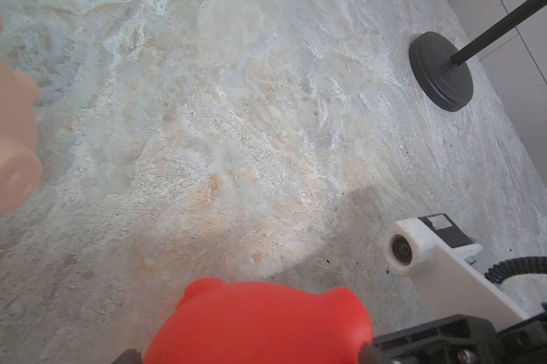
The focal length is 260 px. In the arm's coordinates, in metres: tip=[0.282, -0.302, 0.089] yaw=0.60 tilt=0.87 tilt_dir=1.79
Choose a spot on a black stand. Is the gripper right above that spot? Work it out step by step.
Black stand: pixel (440, 69)
Going straight down, the gripper lands at: (252, 354)
Offset right in the image ≈ 0.308 m
Offset up in the image ≈ 0.297 m
Image right, in the arm's axes = (cos(yaw), sin(yaw)) = (cos(0.60), sin(0.60)) = (0.825, 0.565)
Image up, in the arm's axes = (-sin(yaw), cos(yaw)) = (-0.565, 0.825)
Move = offset right × image right + offset up × image up = 0.308 × (0.825, 0.565) + 0.297 × (-0.565, 0.825) = (0.086, 0.419) m
Target = tip + move = (0.282, -0.302) + (0.086, 0.419) = (0.368, 0.117) m
Distance to move = √(0.086² + 0.419²) = 0.428 m
Lined up (within 0.02 m)? 0.428 ≥ 0.02, so no
